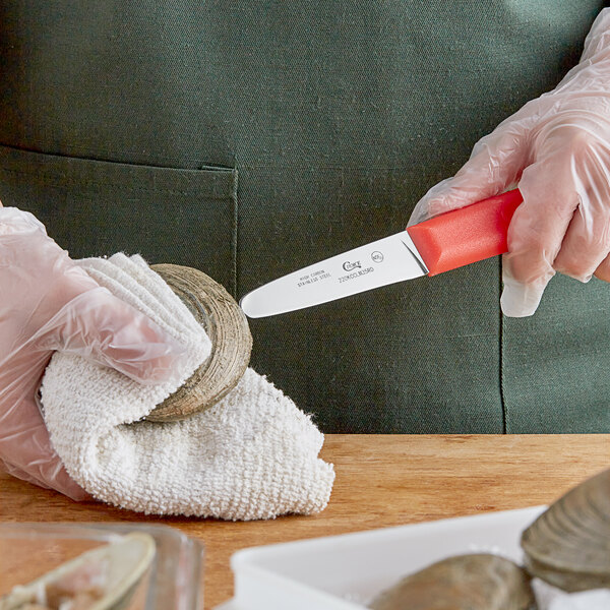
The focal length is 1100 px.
**Question:** From where the camera is, is the clam shell at (220, 336) the more distant one compared to the surface at (482, 171)?
**Answer:** No.

**Question:** The stainless steel blade at (338, 278) and the red knife handle at (466, 233): distance? Give it in mm. Number only.
**Answer:** 68

**Question:** In this picture, how far from the camera is the white terry cloth towel at (185, 451)? Give it in mm. Number only.
**Answer:** 494

**Question:** The surface at (451, 357) and the clam knife at (392, 258): distance? Give it in mm. Number only.
**Answer:** 118

**Question:** Tell me the distance from the viewpoint to the red knife handle at (466, 233). Give it in mm. Number only.
**Answer:** 539

**Question:** Which of the stainless steel blade at (338, 278) and the surface at (451, 357) is at the front, depth-wise?
**Answer:** stainless steel blade at (338, 278)

**Question:** Could you estimate how far the clam knife at (392, 258) is from the camera? Give it in mm. Number only.
**Answer:** 532

